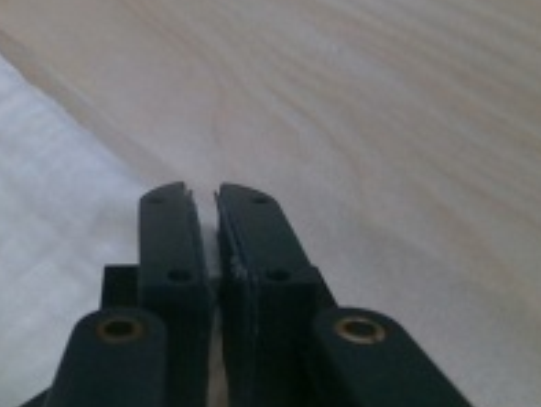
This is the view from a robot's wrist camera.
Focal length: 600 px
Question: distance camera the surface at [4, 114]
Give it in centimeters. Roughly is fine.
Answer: Approximately 14 centimeters.

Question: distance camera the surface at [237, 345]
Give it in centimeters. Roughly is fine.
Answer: Approximately 8 centimeters.

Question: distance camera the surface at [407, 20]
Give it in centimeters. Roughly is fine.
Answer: Approximately 15 centimeters.

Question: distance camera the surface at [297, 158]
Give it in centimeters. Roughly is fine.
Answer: Approximately 14 centimeters.

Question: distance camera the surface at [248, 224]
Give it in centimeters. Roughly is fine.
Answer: Approximately 9 centimeters.

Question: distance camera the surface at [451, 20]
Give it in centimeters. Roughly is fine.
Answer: Approximately 15 centimeters.

